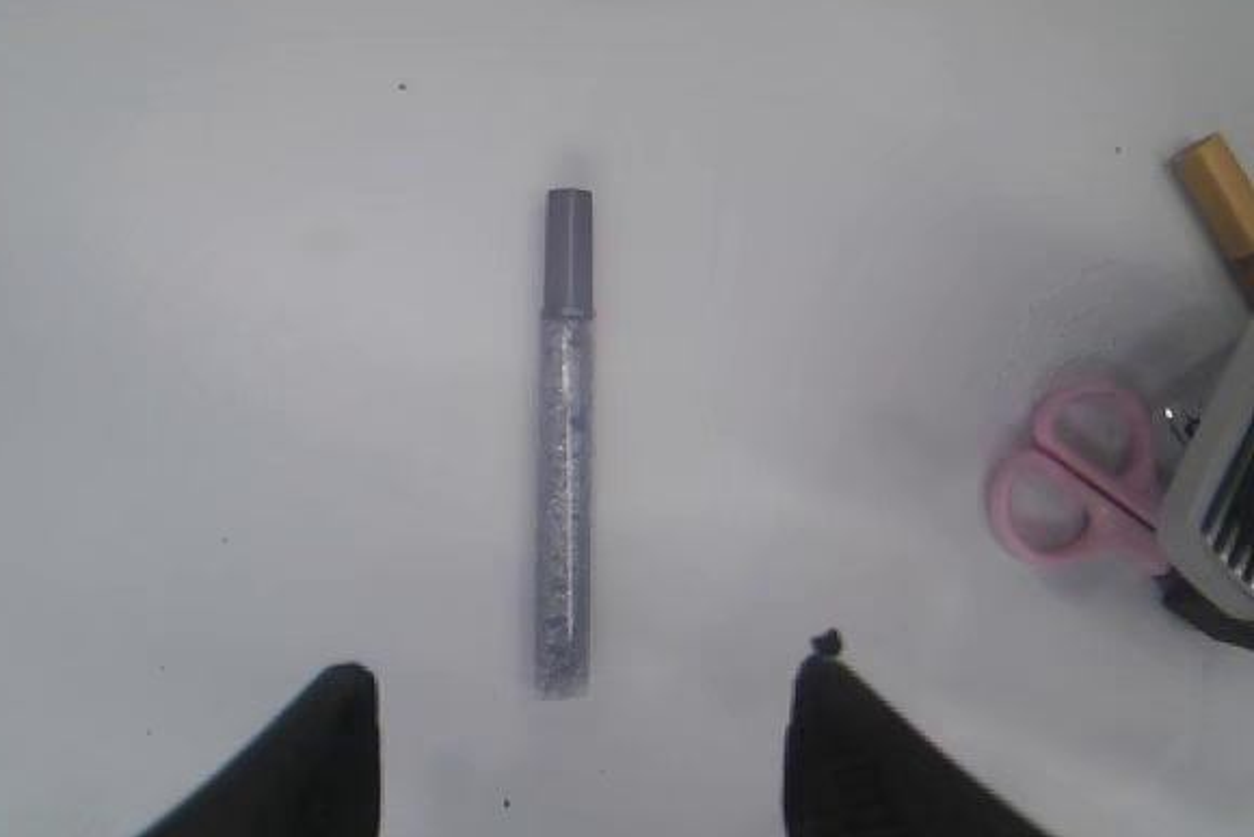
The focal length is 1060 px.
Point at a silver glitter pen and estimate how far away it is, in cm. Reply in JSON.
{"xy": [565, 440], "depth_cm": 26.5}
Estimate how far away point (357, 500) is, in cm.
27.2
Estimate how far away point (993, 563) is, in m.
0.288
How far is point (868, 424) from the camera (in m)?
0.284
